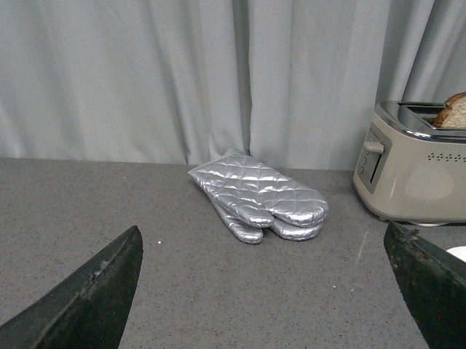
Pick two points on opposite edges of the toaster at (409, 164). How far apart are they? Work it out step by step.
True size ≈ 22.2 cm
Endpoints: (409, 102), (409, 221)
Apparent size = 221 − 102 = 119 px
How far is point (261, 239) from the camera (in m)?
0.483
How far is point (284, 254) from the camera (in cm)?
46.7
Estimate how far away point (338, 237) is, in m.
0.503
